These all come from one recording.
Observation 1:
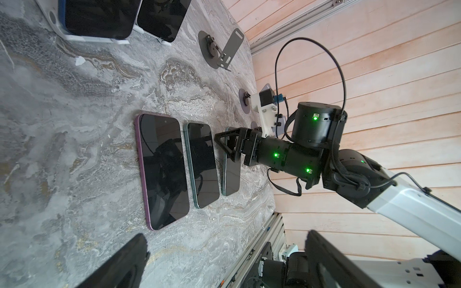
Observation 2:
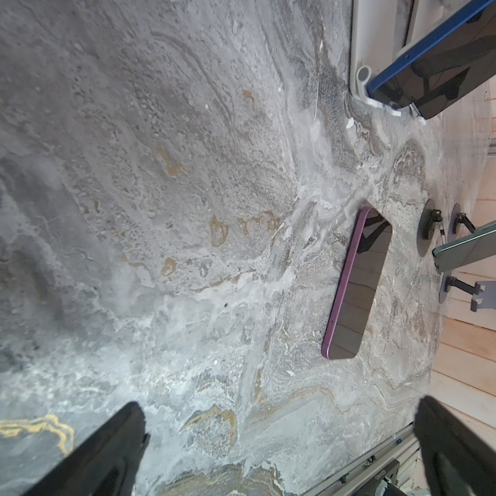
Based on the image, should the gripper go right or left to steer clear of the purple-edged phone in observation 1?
right
